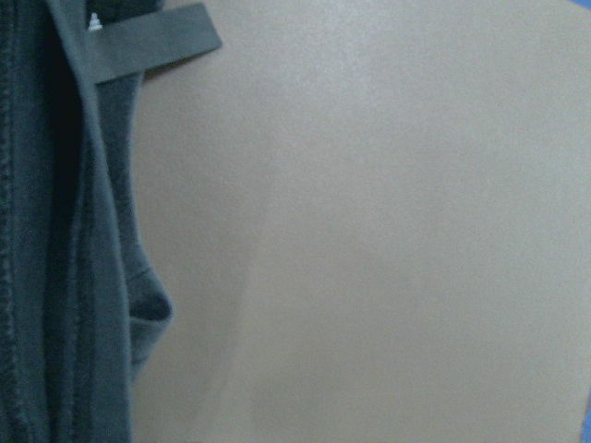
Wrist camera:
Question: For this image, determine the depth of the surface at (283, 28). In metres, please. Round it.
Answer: Approx. 0.16 metres.

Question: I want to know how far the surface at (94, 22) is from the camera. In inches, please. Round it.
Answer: Approx. 5 inches.

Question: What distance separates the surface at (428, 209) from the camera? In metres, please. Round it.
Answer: Approx. 0.18 metres.

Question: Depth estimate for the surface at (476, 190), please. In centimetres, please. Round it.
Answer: Approx. 18 centimetres.

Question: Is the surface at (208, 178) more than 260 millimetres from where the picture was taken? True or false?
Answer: False.

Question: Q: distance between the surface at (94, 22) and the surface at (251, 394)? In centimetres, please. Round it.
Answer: Approx. 14 centimetres.

